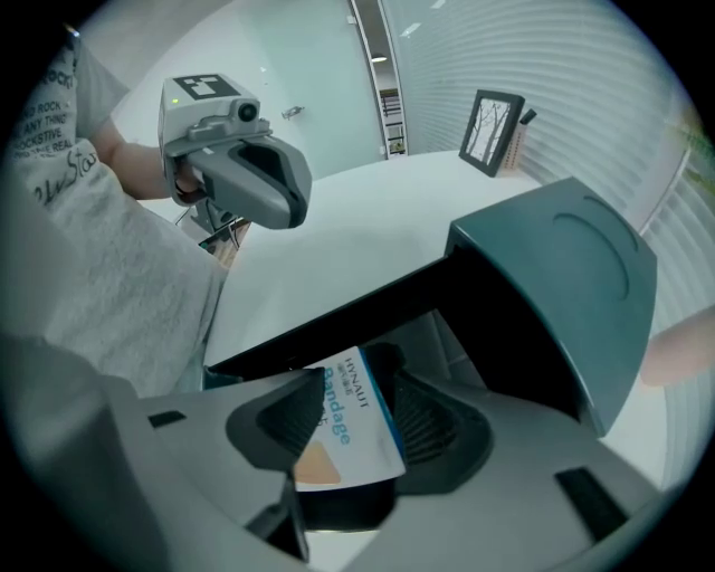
What's the z-distance of pixel column 344, row 207 from the camera? Answer: ~10.4 inches
Distance, pixel column 222, row 280 to pixel column 450, row 375? Answer: ~13.3 inches
What is the distance between the camera and pixel column 450, row 375? Answer: ~5.0 inches
I need to know which of pixel column 442, row 164 and pixel column 258, row 331 is farther from the camera. Answer: Pixel column 442, row 164
Camera distance of pixel column 501, row 268? Answer: ~2.9 inches
